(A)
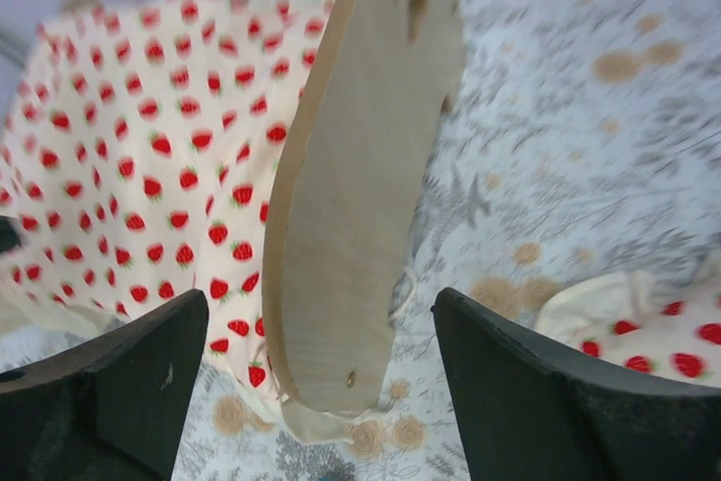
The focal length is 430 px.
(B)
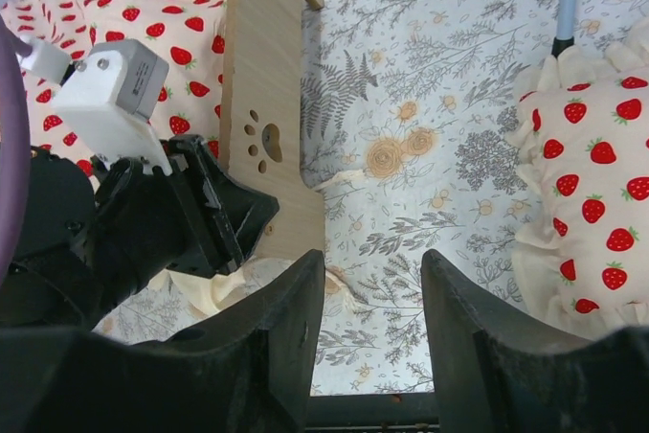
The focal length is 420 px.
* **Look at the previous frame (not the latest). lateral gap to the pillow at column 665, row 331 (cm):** 24.1 to the right
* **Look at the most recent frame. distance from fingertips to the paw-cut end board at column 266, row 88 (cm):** 26.2
